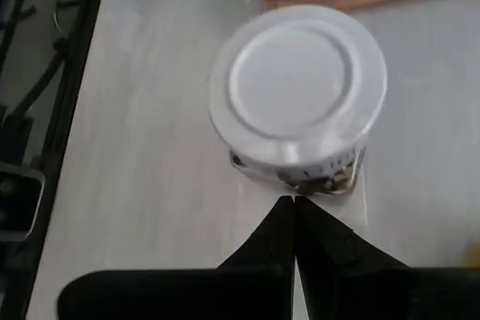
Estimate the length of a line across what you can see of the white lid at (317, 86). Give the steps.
Actual size ≈ 4.4 cm
Edge pixels: (210, 86), (385, 86)
Size in pixels = 385 − 210 = 175 px
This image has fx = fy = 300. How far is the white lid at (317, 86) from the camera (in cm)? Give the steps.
Distance = focal length × actual size / size in pixels = 300 × 4.4 / 175 = 7.5 cm
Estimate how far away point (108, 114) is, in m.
0.223
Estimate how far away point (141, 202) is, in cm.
19.4
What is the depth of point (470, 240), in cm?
14.7
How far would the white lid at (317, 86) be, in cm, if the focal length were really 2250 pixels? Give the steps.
Distance = focal length × actual size / size in pixels = 2250 × 4.4 / 175 = 56.6 cm
